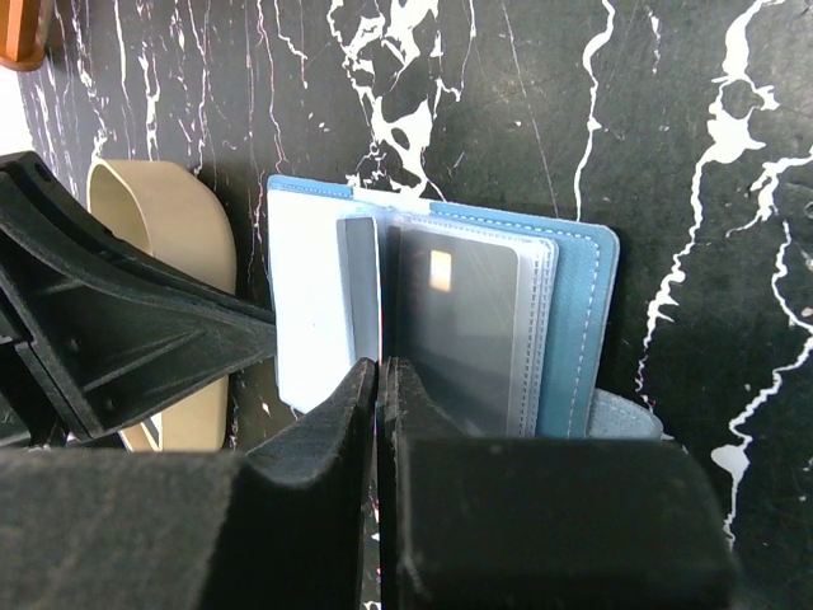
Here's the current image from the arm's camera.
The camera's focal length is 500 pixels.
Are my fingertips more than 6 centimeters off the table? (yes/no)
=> no
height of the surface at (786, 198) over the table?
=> 0.0 centimeters
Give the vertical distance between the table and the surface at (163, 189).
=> 2.9 centimeters
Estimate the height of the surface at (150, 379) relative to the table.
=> 6.0 centimeters
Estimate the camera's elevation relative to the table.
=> 11.9 centimeters
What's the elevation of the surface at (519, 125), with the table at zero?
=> 0.0 centimeters
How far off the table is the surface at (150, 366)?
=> 5.9 centimeters
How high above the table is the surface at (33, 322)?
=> 9.6 centimeters
